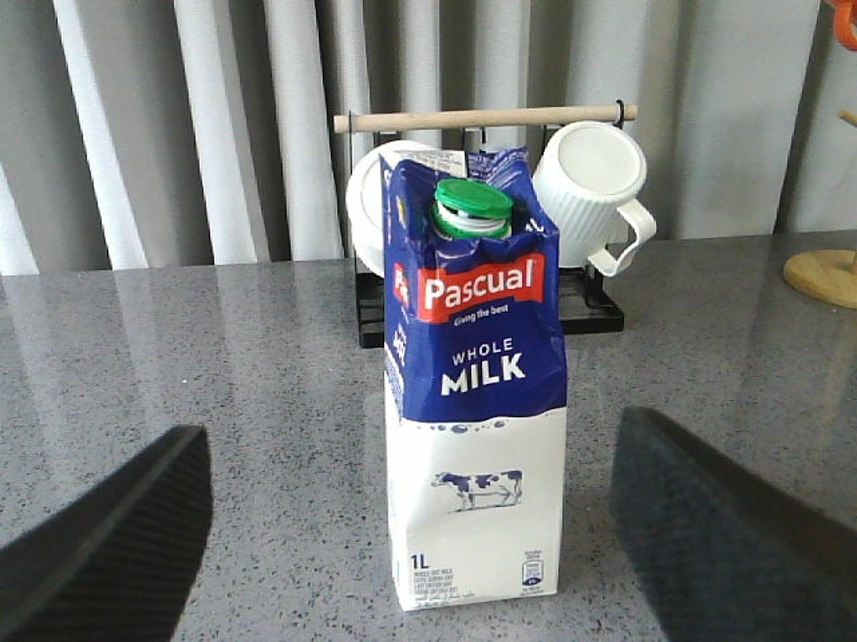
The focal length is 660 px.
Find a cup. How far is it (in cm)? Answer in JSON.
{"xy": [591, 173], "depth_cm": 48.2}
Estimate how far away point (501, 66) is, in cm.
65.6
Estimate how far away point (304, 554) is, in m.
0.341
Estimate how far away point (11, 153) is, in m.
0.653
